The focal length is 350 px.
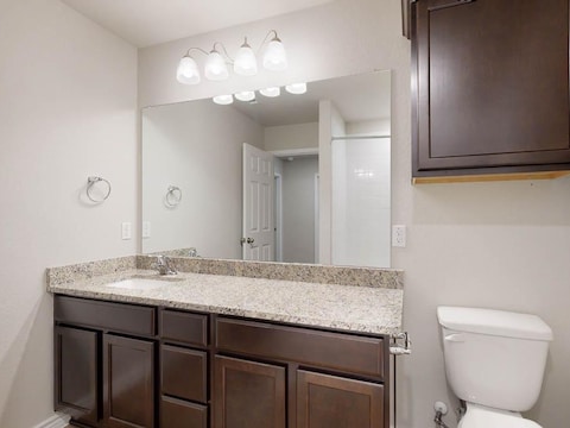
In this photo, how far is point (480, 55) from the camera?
54.2 inches

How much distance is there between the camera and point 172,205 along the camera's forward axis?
2483mm

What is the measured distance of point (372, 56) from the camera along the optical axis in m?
1.85

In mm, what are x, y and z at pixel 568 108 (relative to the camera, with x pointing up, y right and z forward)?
(401, 1082, 1264)

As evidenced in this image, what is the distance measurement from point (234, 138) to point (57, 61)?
1.05 metres

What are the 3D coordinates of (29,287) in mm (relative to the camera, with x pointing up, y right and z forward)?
(-385, -1343, 1897)

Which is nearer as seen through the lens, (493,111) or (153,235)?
(493,111)

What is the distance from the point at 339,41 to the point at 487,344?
170 centimetres

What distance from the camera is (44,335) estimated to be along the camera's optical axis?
1.99 metres

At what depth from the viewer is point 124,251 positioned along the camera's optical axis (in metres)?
2.43

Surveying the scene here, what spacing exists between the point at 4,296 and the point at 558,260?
2680 millimetres

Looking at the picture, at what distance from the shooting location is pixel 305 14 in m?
2.01

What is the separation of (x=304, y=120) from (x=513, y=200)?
1166 mm

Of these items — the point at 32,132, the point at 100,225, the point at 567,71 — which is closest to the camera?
the point at 567,71

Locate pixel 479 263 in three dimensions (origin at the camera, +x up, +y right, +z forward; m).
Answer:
(-0.24, 0.97, 1.67)

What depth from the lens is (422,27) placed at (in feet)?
4.81

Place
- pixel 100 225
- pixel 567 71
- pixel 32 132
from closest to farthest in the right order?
pixel 567 71
pixel 32 132
pixel 100 225

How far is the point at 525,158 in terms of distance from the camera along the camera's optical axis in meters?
1.32

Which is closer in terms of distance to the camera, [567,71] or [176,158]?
[567,71]

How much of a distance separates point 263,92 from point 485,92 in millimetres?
1232

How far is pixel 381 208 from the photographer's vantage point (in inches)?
72.4

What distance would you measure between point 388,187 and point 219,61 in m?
1.26
